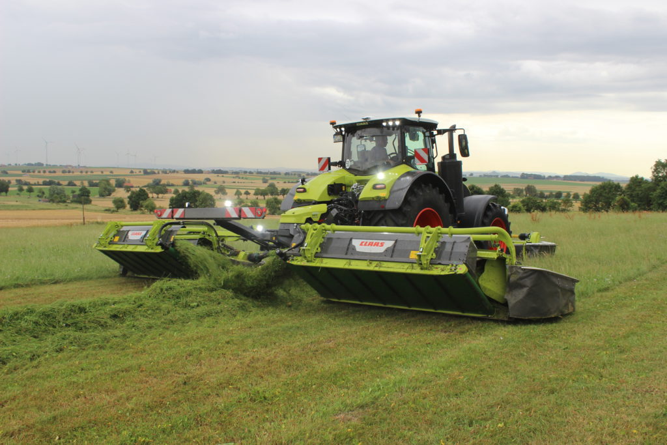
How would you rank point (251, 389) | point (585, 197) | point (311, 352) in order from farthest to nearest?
point (585, 197) > point (311, 352) > point (251, 389)

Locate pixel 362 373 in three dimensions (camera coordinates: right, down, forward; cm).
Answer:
(23, 119, 413)

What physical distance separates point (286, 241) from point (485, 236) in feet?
10.1

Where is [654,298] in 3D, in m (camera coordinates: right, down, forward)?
(4.01, 0.94, 6.52)

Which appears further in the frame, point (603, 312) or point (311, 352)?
point (603, 312)

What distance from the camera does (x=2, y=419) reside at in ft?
11.1

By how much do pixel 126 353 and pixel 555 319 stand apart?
4353mm

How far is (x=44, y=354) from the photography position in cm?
464

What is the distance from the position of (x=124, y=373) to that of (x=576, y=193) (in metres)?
40.1

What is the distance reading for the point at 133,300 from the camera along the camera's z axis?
245 inches

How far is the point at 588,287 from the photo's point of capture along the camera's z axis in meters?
7.11

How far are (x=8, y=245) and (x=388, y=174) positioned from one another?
10.6 meters

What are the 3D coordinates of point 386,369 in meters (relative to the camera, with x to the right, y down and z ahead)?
(0.43, 1.18, 4.21)

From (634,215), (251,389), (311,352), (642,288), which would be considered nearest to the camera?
(251,389)

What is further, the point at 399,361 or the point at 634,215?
the point at 634,215

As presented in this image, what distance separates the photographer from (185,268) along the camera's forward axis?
785 centimetres

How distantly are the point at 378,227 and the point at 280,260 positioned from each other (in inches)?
60.8

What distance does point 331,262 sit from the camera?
5.91 metres

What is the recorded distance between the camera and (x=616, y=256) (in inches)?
383

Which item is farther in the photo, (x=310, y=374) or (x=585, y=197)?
(x=585, y=197)

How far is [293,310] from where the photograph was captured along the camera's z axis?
254 inches

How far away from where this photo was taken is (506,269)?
5531 millimetres

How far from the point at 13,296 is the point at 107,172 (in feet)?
228
